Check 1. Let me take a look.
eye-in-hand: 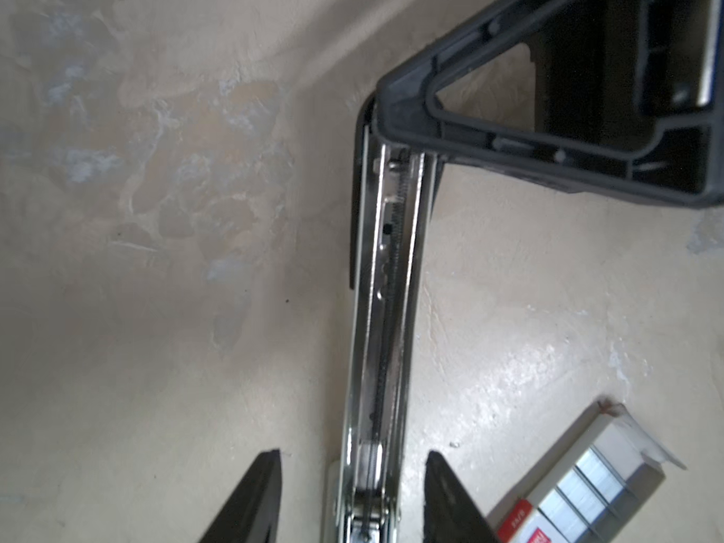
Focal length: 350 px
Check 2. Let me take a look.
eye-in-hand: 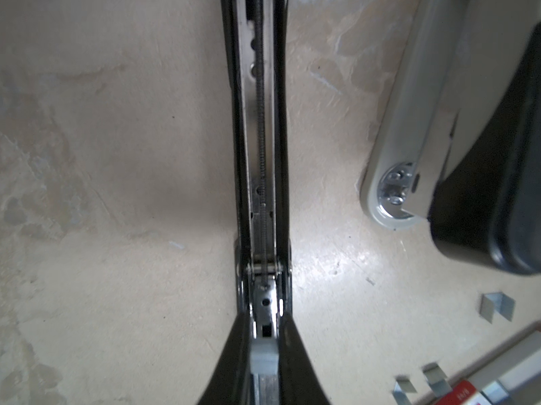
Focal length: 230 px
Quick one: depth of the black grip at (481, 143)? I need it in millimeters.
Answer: about 69 mm
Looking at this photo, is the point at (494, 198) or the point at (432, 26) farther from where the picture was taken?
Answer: the point at (432, 26)
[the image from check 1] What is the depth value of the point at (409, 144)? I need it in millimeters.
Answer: about 103 mm
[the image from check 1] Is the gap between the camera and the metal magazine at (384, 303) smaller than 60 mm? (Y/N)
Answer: N
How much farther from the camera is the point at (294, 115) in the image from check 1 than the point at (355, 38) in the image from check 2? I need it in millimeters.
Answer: 54 mm
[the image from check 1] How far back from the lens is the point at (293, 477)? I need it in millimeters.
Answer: about 163 mm
